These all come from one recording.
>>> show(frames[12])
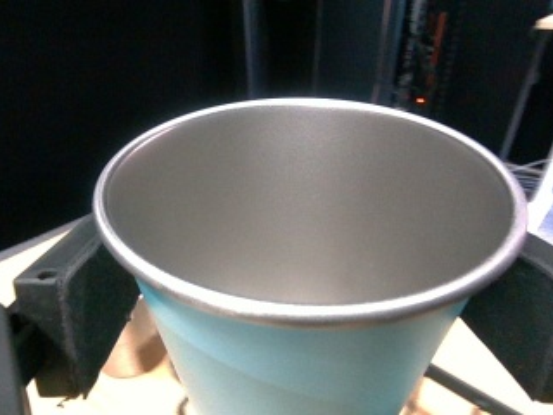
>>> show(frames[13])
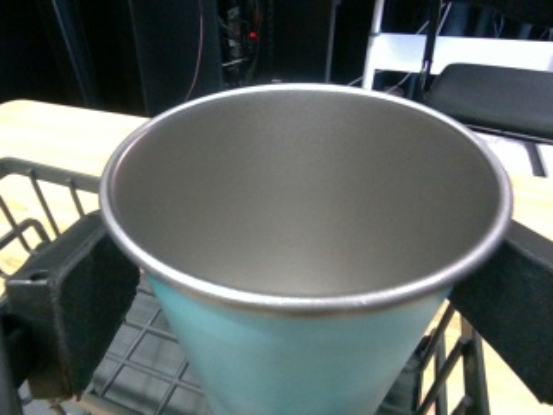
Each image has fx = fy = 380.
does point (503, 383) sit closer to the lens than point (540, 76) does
Yes.
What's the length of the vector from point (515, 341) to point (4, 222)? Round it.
0.4 meters.
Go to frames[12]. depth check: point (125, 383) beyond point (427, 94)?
No.
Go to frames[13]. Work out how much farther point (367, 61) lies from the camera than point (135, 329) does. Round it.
1.4 meters.
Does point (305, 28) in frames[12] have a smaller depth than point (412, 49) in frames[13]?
Yes.
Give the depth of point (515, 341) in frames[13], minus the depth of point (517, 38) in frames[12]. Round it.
-1.3 meters.
